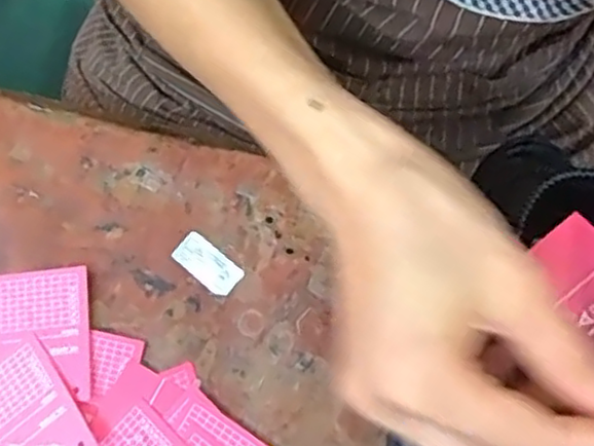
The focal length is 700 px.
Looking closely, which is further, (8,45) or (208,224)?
(8,45)

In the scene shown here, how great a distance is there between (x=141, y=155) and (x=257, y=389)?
15.3cm

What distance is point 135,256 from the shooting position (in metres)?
0.407

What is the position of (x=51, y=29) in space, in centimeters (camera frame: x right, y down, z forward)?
(-44.5, -35.1, 119.7)

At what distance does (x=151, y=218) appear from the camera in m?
0.412

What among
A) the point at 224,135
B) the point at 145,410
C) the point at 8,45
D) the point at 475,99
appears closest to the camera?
the point at 145,410

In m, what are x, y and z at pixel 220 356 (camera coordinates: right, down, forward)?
(-0.045, 0.074, 0.398)

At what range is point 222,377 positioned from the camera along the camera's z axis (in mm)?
396

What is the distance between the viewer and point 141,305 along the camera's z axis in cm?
40.2

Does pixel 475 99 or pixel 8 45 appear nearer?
pixel 475 99

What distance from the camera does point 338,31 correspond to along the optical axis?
0.375 metres

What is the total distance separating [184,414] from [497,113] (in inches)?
10.61

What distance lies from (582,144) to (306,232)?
22.6cm

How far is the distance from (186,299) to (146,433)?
0.075 meters

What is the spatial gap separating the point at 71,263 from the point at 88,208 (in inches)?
1.37

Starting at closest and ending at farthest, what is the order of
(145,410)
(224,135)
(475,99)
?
(145,410) < (475,99) < (224,135)

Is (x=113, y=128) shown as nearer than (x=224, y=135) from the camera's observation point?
Yes

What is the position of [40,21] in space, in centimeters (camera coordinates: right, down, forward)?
(-46.1, -36.2, 118.1)

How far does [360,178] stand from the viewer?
0.243m

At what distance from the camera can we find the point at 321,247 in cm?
41.4

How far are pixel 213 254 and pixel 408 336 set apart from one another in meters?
0.209

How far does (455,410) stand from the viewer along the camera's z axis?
0.218 meters

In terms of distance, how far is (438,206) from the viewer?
9.18 inches
